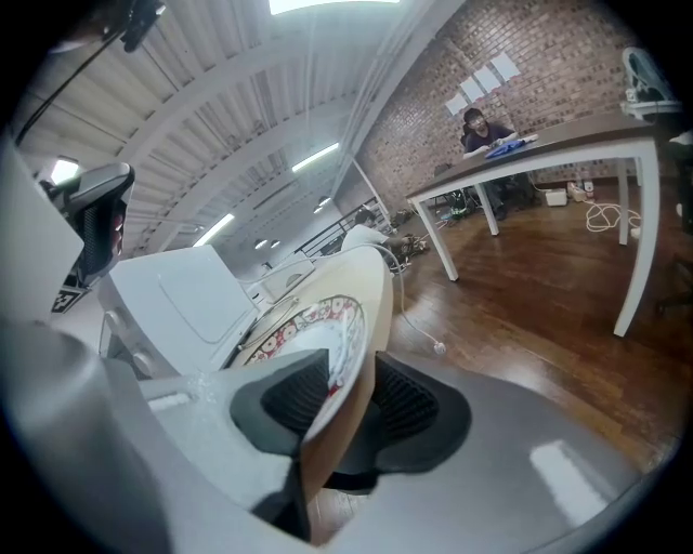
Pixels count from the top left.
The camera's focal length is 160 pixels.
In camera coordinates, the surface at [366, 140] has a depth of 332 centimeters.
Weighing the surface at [272, 299] against the surface at [436, 136] for camera distance, the nearer is the surface at [272, 299].
With the surface at [362, 263] set to zero depth, the surface at [266, 173] sits at 302 centimeters.
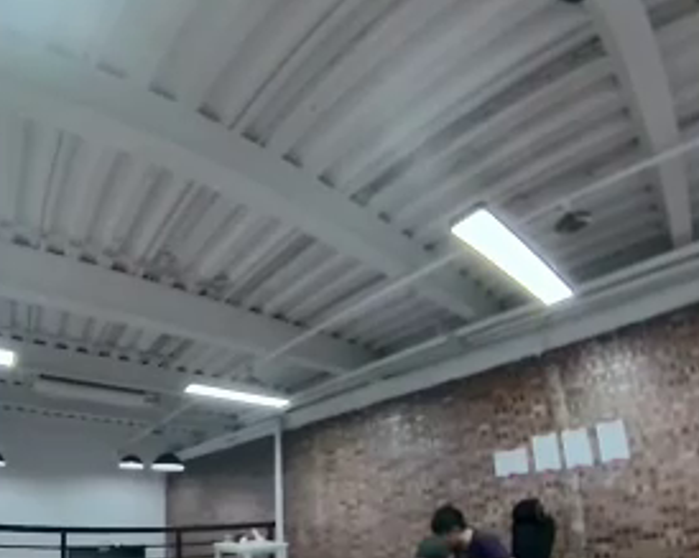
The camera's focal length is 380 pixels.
In camera coordinates, the surface at [353, 470] has a depth of 400 centimeters.
Weighing the surface at [432, 345] against the surface at [473, 87] for camera distance, the nearer is the surface at [473, 87].
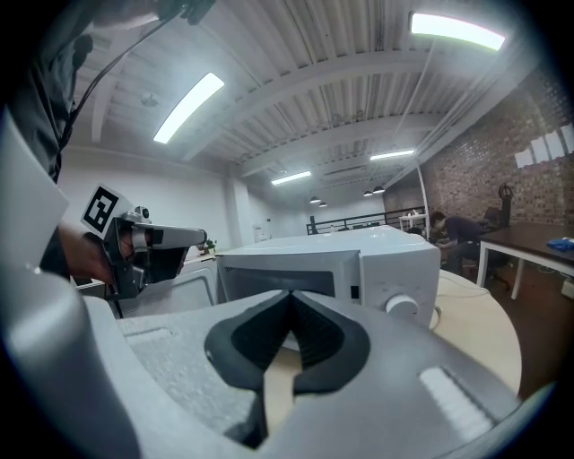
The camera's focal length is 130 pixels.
In camera coordinates, the surface at [219, 141] has a depth of 226 centimeters.
Weighing the surface at [307, 138] against the surface at [221, 161] for camera distance, the nearer is the surface at [307, 138].
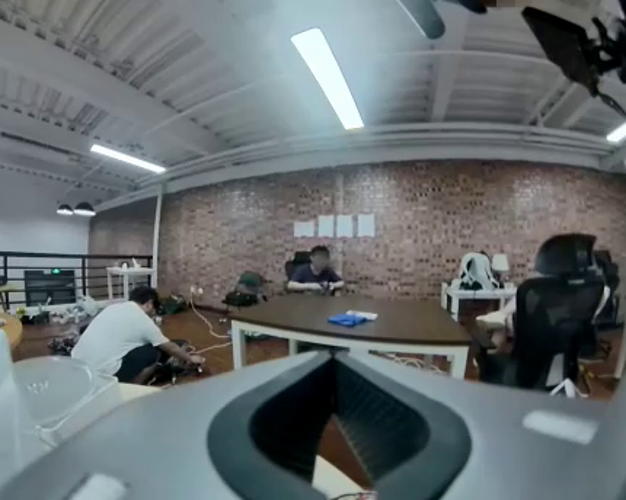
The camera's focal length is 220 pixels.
In camera coordinates, the surface at [436, 112] has a depth of 200 centimeters.
Weighing the surface at [274, 54] against the surface at [402, 156] for camera distance, the nearer is the surface at [274, 54].
